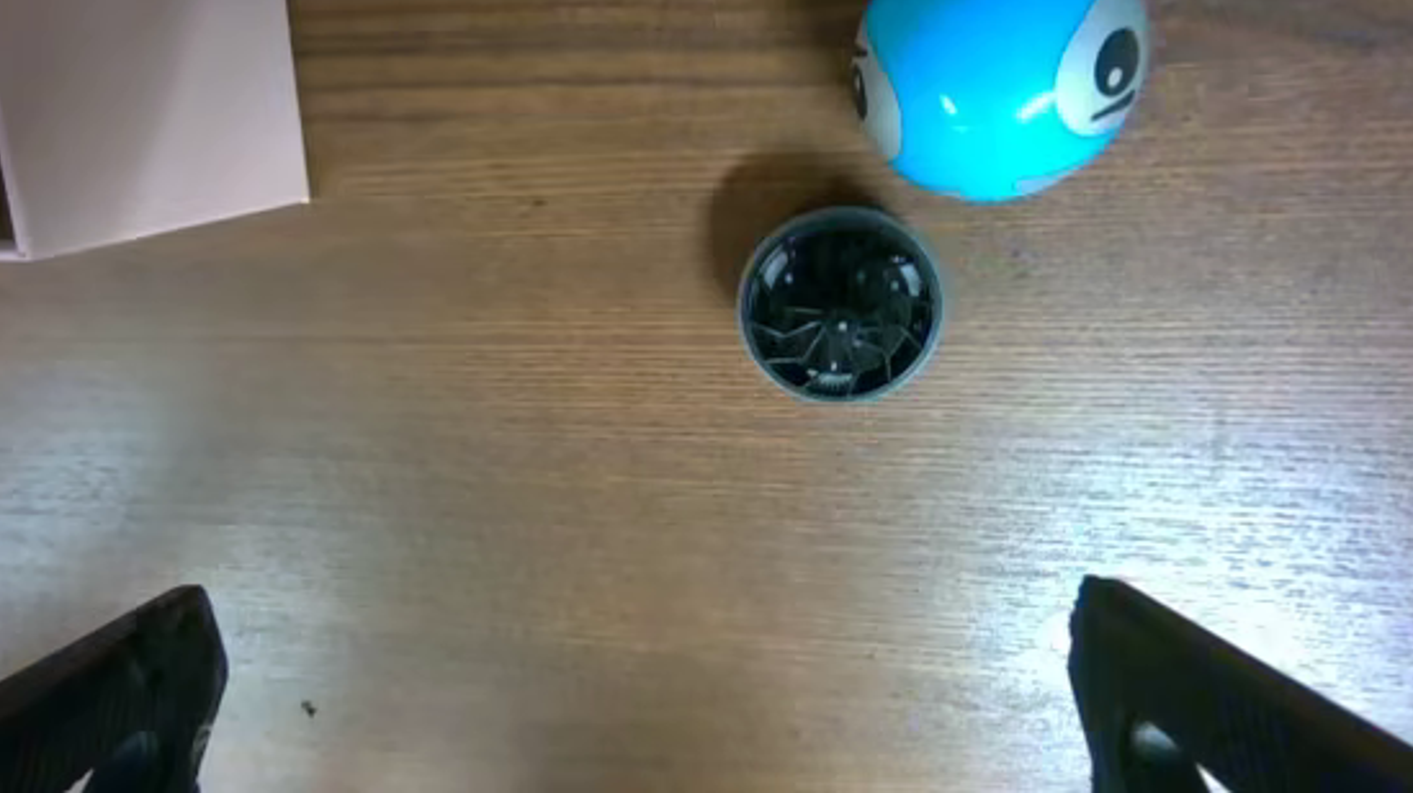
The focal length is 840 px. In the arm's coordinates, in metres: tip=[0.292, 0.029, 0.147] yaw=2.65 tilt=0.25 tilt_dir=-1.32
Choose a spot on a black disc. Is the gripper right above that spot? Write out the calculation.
Black disc: pixel (840, 294)
Where the gripper would land: (717, 314)
Gap right in the picture ≈ 0.033 m
Gap up in the picture ≈ 0.013 m
Picture right, in the arm's axes = (cos(yaw), sin(yaw)) = (cos(2.65), sin(2.65)) = (-0.882, 0.472)
Picture up, in the arm's axes = (-sin(yaw), cos(yaw)) = (-0.472, -0.882)
Move = gap right × picture right + gap up × picture up = 0.033 × (-0.882, 0.472) + 0.013 × (-0.472, -0.882) = (-0.035, 0.004) m
Goal = tip + move = (0.292, 0.029) + (-0.035, 0.004) = (0.257, 0.033) m
Distance to move = √((-0.035)² + 0.004²) = 0.035 m
Lined up (within 0.02 m)? 0.035 ≥ 0.02, so no
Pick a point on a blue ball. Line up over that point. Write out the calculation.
Blue ball: pixel (1005, 37)
Where the gripper would land: (717, 314)
Gap right in the picture ≈ 0.059 m
Gap up in the picture ≈ 0.072 m
Picture right, in the arm's axes = (cos(yaw), sin(yaw)) = (cos(2.65), sin(2.65)) = (-0.882, 0.472)
Picture up, in the arm's axes = (-sin(yaw), cos(yaw)) = (-0.472, -0.882)
Move = gap right × picture right + gap up × picture up = 0.059 × (-0.882, 0.472) + 0.072 × (-0.472, -0.882) = (-0.086, -0.036) m
Goal = tip + move = (0.292, 0.029) + (-0.086, -0.036) = (0.206, -0.007) m
Distance to move = √((-0.086)² + (-0.036)²) = 0.093 m
Lined up before the move (within 0.02 m)? 0.093 ≥ 0.02, so no
